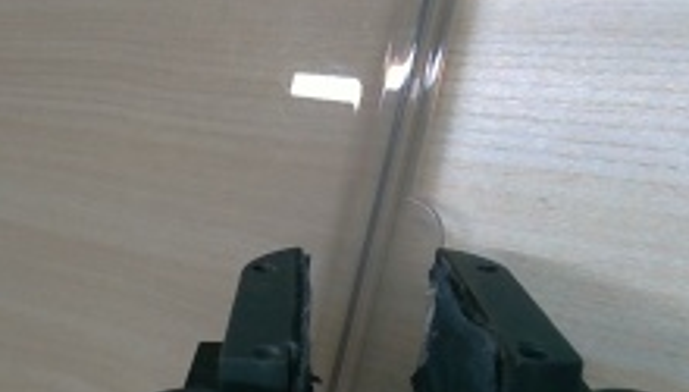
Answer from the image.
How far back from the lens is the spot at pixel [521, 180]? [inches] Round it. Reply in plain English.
From where the picture was taken, the spot at pixel [521, 180] is about 4 inches away.
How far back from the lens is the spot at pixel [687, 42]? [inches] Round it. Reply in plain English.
From where the picture was taken, the spot at pixel [687, 42] is about 4 inches away.
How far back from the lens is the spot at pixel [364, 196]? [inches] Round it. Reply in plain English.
From where the picture was taken, the spot at pixel [364, 196] is about 5 inches away.
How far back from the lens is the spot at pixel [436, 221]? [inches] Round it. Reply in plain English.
From where the picture was taken, the spot at pixel [436, 221] is about 5 inches away.
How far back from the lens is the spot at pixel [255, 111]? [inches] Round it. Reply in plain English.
From where the picture was taken, the spot at pixel [255, 111] is about 6 inches away.
